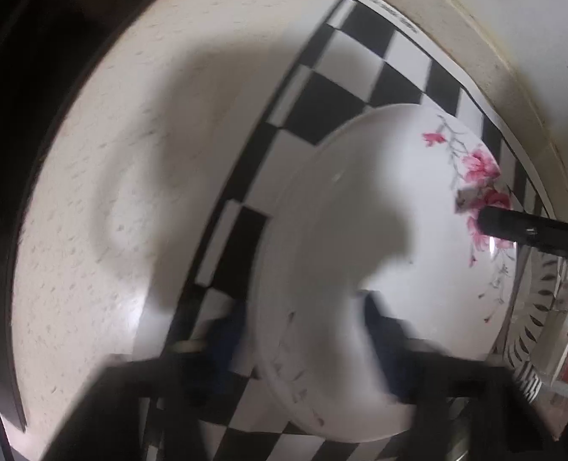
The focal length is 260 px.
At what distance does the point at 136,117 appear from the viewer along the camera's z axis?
5.45 inches

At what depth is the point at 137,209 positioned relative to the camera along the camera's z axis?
0.14 meters

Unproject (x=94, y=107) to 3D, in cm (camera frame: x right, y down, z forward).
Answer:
(-13.1, -8.2, 12.8)

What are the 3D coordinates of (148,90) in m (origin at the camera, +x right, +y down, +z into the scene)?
(-0.092, -0.093, 0.139)

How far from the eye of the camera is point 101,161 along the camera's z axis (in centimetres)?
13.4

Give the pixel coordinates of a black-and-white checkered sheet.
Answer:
(344, 63)

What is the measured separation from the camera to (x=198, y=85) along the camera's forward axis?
149 mm

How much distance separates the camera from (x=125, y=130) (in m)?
0.14

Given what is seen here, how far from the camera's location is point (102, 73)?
12.5 cm

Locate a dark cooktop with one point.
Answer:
[47,67]

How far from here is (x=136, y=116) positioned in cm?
13.8

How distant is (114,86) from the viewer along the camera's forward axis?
0.428ft

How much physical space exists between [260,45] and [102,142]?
13.1 centimetres
